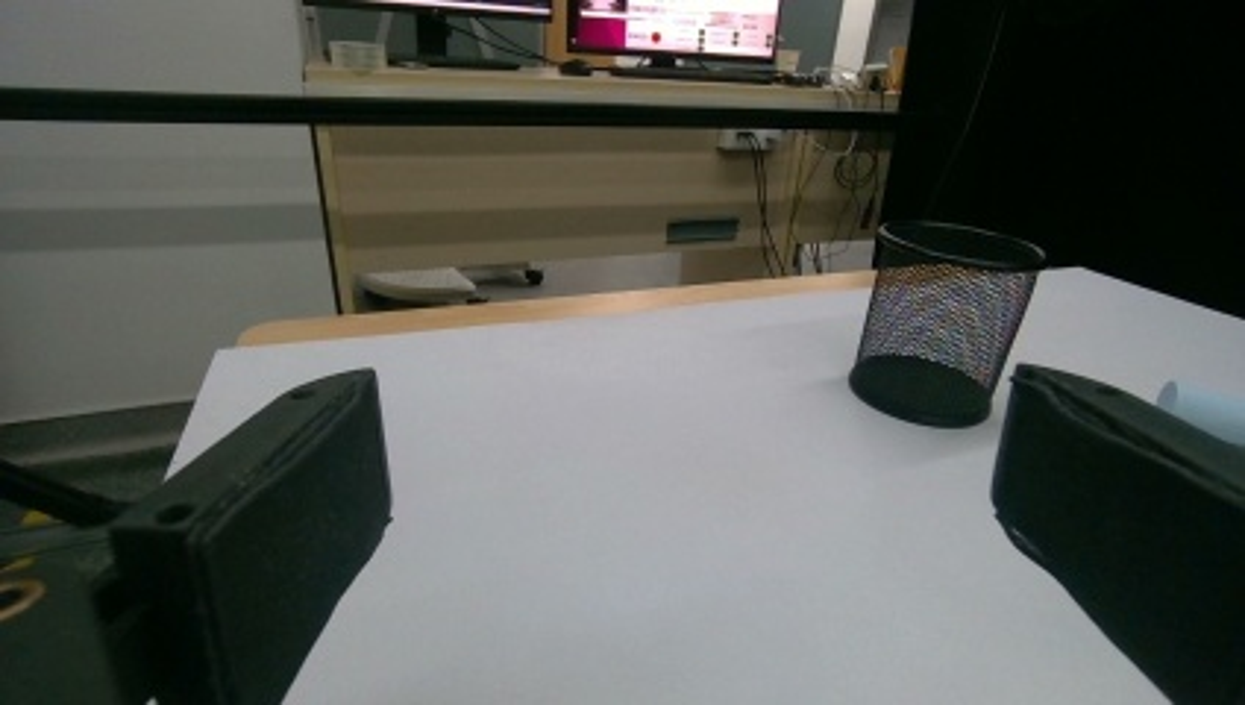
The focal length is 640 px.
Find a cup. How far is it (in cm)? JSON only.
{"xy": [944, 321], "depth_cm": 33.9}
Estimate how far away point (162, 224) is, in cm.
120.6
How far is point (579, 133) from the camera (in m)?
1.453
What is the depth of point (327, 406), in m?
0.078
